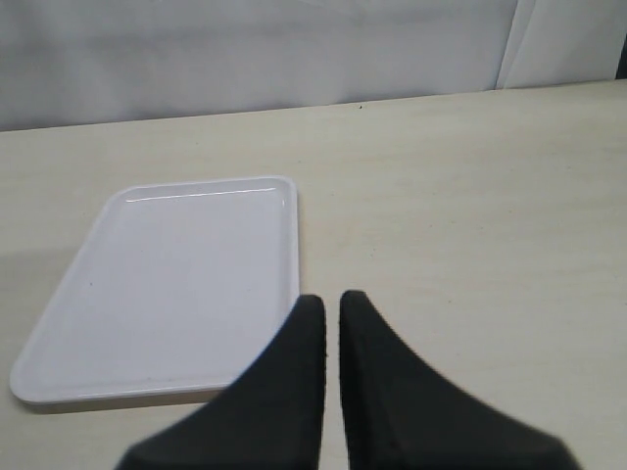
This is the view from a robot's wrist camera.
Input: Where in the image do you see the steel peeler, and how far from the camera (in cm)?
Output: I can't spot any steel peeler.
